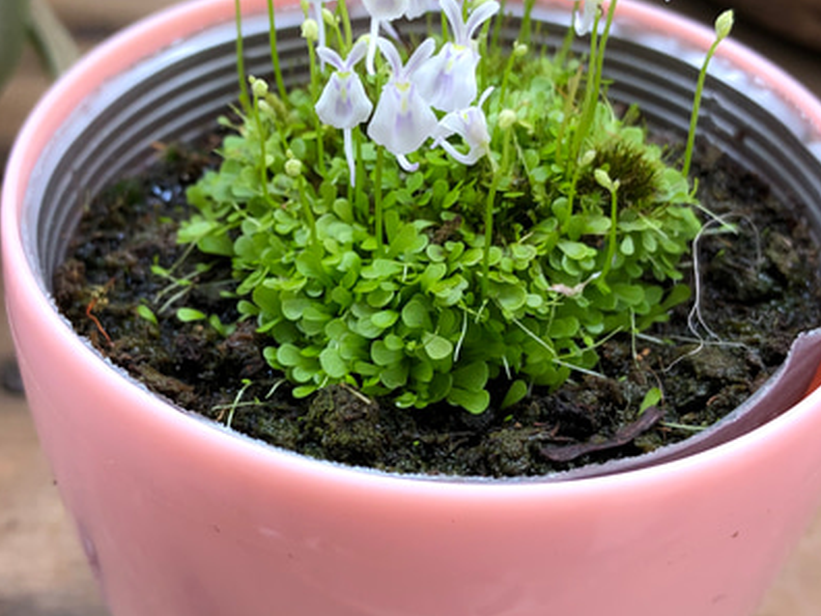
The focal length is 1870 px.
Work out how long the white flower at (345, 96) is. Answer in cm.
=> 1.2cm.
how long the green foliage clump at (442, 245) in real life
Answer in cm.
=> 4.7cm.
